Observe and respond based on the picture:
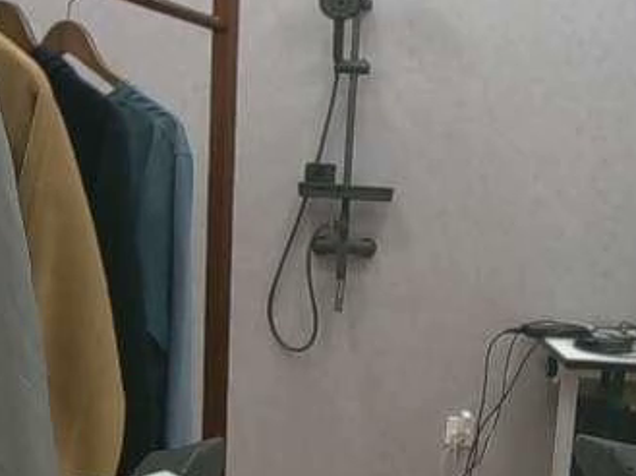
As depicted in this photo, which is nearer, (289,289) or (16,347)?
(16,347)

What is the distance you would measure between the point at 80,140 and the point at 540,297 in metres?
1.679

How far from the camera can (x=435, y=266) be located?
2.342m

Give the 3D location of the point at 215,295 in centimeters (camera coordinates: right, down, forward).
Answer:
(-19.8, 11.3, 150.0)

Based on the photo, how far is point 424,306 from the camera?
2.350 metres

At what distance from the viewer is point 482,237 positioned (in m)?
2.327

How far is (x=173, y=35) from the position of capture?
92.99 inches

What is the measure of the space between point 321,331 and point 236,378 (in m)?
0.307

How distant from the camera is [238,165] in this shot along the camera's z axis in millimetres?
2368

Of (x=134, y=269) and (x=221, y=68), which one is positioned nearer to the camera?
(x=134, y=269)

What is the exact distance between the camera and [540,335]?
2057mm

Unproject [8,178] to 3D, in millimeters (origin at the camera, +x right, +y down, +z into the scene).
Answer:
(-308, -58, 783)

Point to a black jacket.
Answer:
[103,209]

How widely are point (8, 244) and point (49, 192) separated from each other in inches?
3.08

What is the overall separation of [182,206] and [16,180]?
27.9cm

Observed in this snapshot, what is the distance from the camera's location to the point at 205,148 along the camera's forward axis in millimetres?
2380

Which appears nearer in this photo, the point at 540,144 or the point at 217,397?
the point at 217,397

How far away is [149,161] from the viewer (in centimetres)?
108.2
